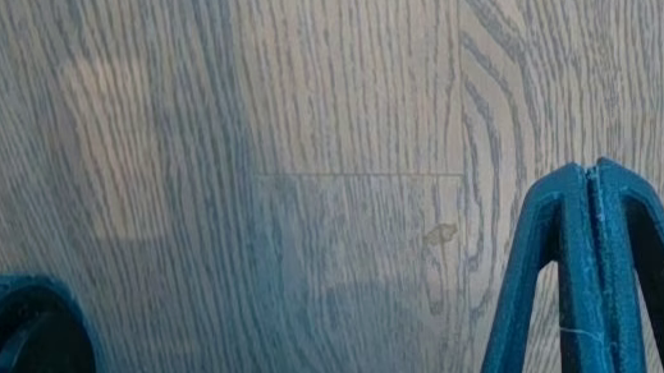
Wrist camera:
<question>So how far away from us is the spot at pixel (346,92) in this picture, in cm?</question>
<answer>About 47.5 centimeters</answer>
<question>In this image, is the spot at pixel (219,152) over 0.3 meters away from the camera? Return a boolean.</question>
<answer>True</answer>
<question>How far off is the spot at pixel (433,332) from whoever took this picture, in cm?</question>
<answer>About 52.9 centimeters</answer>
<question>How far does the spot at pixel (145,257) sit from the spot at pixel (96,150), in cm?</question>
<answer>About 7.4 centimeters</answer>
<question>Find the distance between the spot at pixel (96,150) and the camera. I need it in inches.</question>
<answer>About 20.8 inches</answer>
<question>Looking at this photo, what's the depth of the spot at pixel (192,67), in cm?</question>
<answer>About 49.1 centimeters</answer>
